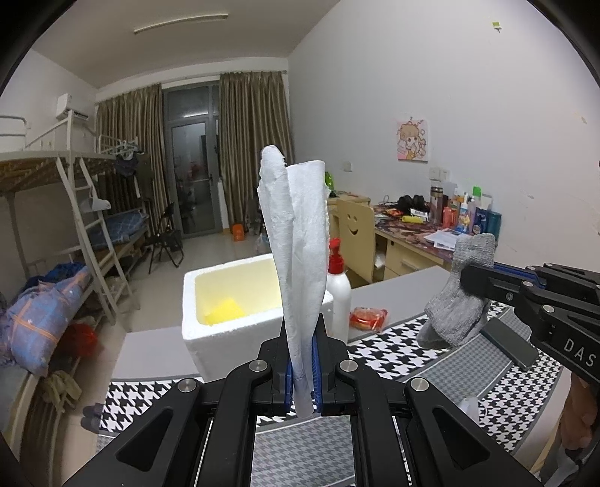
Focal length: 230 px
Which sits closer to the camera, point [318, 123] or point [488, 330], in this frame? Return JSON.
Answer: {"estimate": "point [488, 330]"}
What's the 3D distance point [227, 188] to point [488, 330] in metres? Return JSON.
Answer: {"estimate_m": 3.65}
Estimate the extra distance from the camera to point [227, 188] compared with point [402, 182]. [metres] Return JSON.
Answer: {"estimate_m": 1.84}
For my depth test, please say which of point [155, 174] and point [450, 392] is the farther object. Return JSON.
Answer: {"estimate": "point [155, 174]"}
